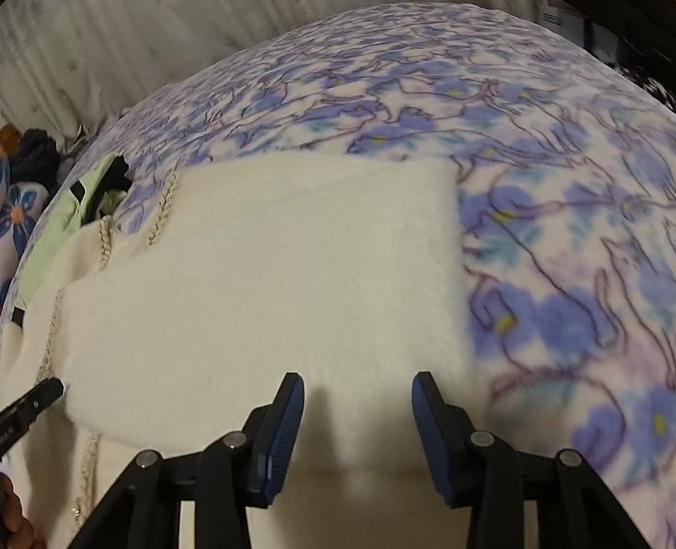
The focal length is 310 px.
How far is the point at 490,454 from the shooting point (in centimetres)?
6.2

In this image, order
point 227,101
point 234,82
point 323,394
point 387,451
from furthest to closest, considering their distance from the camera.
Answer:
point 234,82
point 227,101
point 323,394
point 387,451

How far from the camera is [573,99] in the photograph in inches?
9.02

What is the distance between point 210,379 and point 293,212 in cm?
11.9

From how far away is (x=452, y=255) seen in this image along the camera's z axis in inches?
5.85

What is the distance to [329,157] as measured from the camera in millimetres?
249

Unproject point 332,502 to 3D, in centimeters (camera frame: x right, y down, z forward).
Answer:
(-0.4, 9.4, 10.3)

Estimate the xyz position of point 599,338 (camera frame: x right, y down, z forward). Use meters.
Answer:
(0.132, 0.030, 0.113)

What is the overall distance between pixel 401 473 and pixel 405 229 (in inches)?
4.83

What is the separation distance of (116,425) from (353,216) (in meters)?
0.212

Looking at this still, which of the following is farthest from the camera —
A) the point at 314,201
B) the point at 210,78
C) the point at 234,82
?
the point at 210,78

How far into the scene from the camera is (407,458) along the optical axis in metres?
0.105

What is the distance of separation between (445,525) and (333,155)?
0.274 m

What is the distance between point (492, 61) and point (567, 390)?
0.422 m

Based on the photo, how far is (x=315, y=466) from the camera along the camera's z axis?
11.3cm

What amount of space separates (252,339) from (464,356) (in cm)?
10.6

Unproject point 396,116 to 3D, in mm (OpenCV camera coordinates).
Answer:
(55, -158, 275)

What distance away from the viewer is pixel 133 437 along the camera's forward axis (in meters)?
0.144

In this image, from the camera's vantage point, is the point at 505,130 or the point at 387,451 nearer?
the point at 387,451

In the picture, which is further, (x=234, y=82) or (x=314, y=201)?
(x=234, y=82)

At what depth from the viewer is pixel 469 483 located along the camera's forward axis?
0.058 meters

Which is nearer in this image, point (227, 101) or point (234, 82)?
point (227, 101)

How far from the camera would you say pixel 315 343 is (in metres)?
0.145
